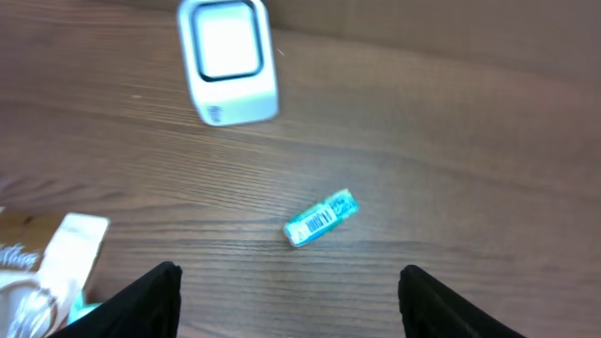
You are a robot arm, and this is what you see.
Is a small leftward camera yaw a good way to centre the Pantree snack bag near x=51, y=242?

Yes.

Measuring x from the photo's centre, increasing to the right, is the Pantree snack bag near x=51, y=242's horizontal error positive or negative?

Negative.

